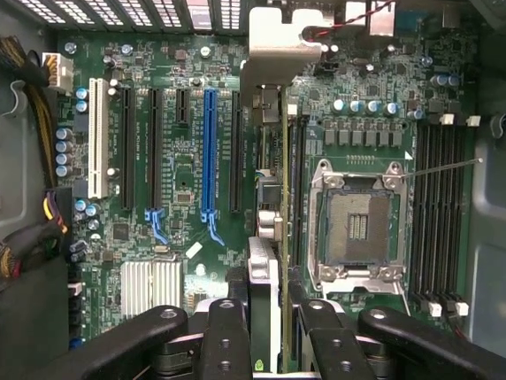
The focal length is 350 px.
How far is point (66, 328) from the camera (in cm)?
24.4
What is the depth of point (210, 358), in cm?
7.7
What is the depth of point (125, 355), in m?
0.082
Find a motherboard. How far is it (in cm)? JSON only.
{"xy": [173, 175], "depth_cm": 26.4}
